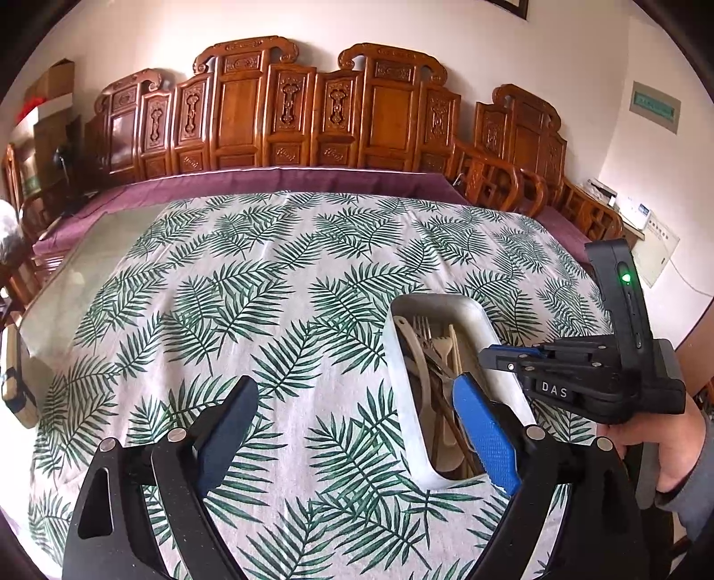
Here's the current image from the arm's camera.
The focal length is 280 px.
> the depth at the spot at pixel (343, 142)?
That's 110 centimeters.
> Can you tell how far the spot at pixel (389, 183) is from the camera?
Roughly 102 centimeters from the viewpoint.
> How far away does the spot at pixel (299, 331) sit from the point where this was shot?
33 centimeters or so.
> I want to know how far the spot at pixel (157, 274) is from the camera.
Looks like 37 centimeters.
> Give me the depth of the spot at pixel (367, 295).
38 centimeters, roughly.
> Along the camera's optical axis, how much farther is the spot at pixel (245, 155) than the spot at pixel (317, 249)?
Just about 61 centimeters.
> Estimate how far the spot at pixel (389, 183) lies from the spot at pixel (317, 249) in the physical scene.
Roughly 71 centimeters in a straight line.
